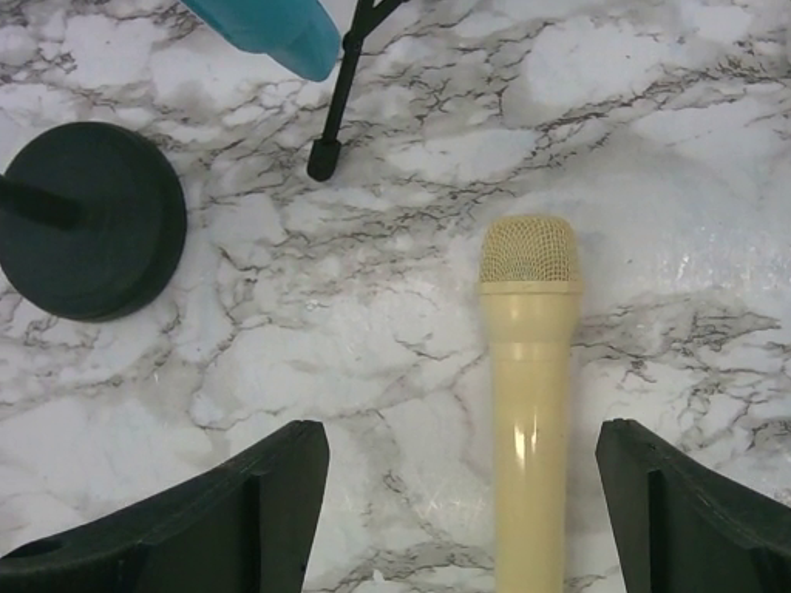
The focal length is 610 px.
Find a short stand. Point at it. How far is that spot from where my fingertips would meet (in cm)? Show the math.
Where the fingertips would meet: at (462, 435), depth ≈ 14.9 cm
Short stand: at (90, 221), depth ≈ 32.4 cm
Ahead = object depth - fingertip depth = 32.4 - 14.9 = 17.5 cm
Right of the fingertips ≈ -20.9 cm
Down from the fingertips ≈ -9.2 cm
Distance = sqrt(ahead^2 + right^2 + down^2) = sqrt(17.5^2 + (-20.9)^2 + (-9.2)^2) = 28.8 cm
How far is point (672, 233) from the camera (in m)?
0.289
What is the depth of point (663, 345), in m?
0.291
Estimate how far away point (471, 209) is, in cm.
30.5
